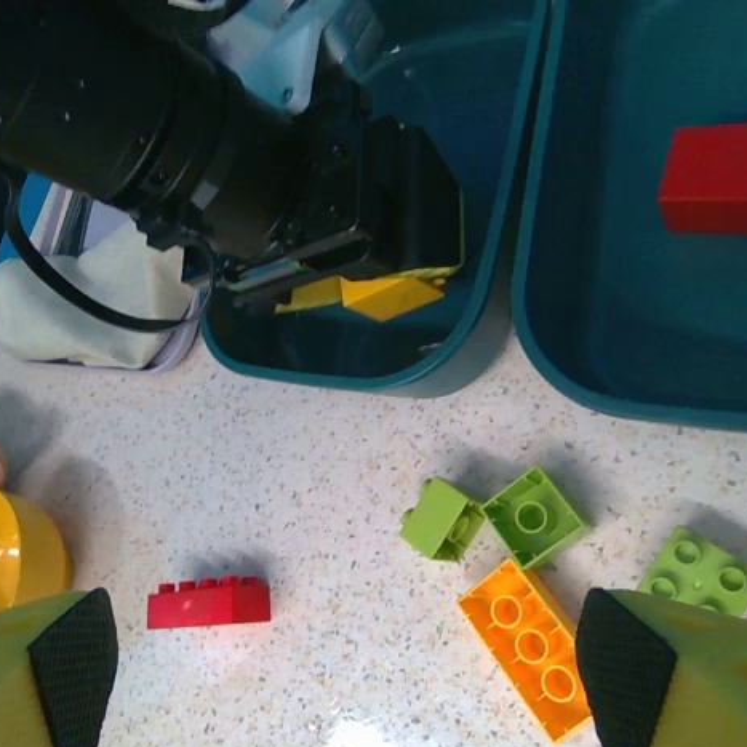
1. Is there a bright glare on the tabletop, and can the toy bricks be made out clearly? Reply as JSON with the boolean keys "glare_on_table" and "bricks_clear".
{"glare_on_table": true, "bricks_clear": true}
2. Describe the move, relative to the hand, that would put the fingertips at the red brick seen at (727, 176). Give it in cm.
right 15.0 / up 4.0 / forward 18.6
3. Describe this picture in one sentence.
A black robot arm reaches over a teal bin with yellow blocks near its gripper, while red, green and orange toy bricks lie on a speckled white surface nearby.
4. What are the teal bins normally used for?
They are used for holding and sorting small items.
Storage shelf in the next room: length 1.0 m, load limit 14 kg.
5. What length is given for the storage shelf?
1.0 m
